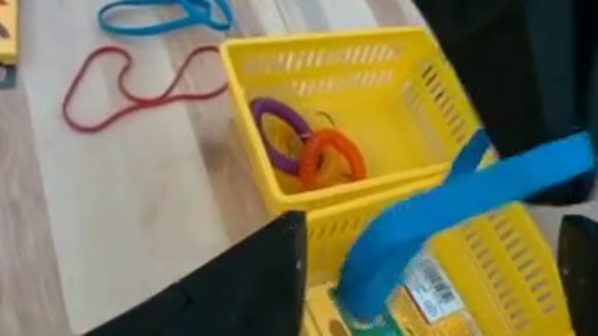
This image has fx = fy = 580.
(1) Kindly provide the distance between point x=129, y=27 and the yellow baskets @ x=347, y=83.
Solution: About 15.2 centimeters
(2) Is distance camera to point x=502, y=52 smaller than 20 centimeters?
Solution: Yes
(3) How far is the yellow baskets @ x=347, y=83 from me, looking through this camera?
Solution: About 40.0 centimeters
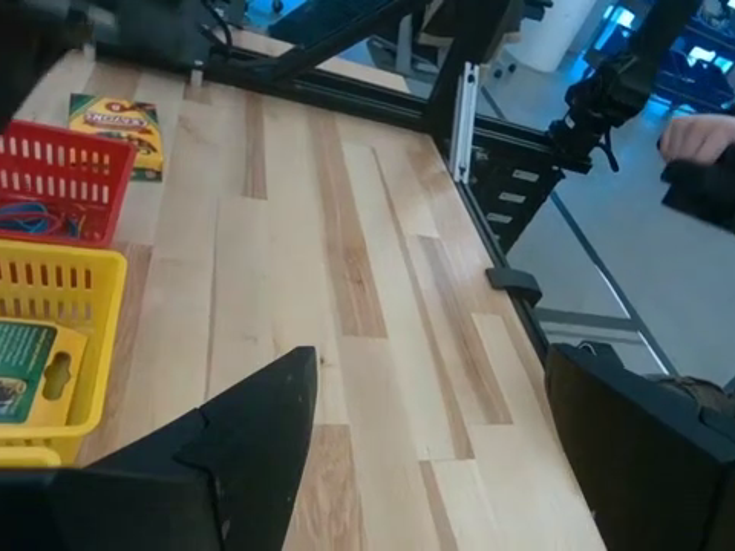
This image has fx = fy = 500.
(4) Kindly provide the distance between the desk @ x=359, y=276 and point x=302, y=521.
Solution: About 21.0 centimeters
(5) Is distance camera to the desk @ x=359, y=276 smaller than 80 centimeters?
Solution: Yes
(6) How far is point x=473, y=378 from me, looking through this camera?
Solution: About 38.6 centimeters
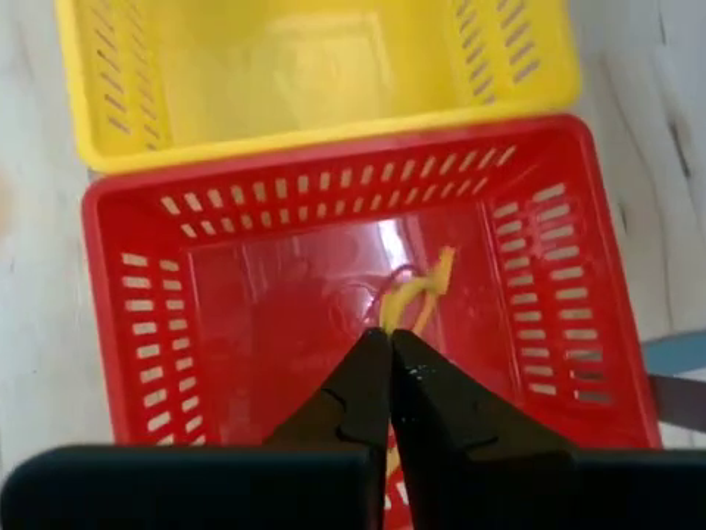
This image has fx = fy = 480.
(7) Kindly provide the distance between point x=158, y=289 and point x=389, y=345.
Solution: About 9.4 centimeters
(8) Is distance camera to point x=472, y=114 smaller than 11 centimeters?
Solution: No
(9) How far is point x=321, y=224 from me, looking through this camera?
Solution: About 19.0 centimeters
